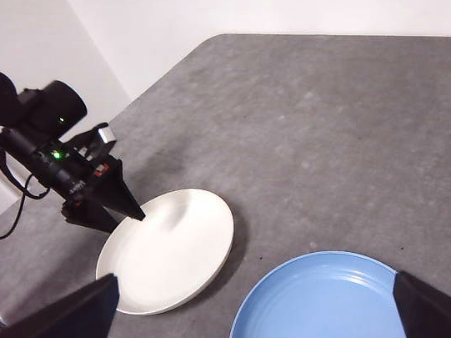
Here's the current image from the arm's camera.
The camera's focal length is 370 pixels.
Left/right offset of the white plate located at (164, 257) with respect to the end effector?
Relative to the jaws, the side-to-side position of the white plate located at (164, 257) is 0.125 metres to the left.
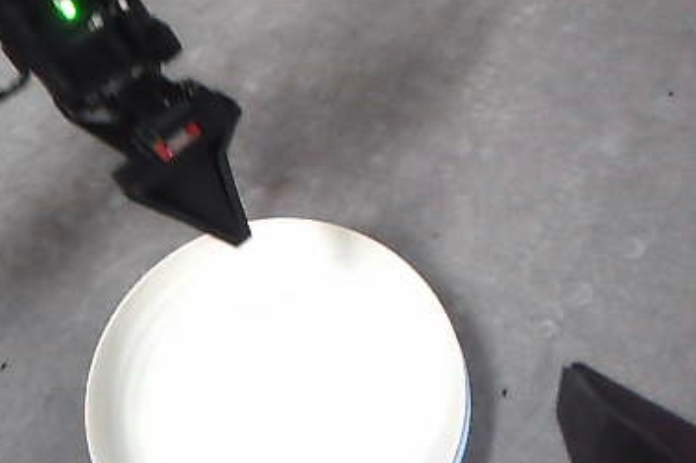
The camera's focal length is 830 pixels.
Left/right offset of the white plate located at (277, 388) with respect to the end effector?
Relative to the jaws, the side-to-side position of the white plate located at (277, 388) is 0.014 metres to the right.
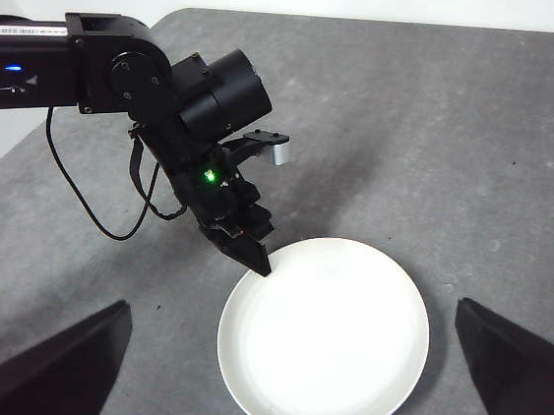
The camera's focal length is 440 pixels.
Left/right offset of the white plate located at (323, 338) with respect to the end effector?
Relative to the jaws, the side-to-side position of the white plate located at (323, 338) is 0.030 metres to the right.
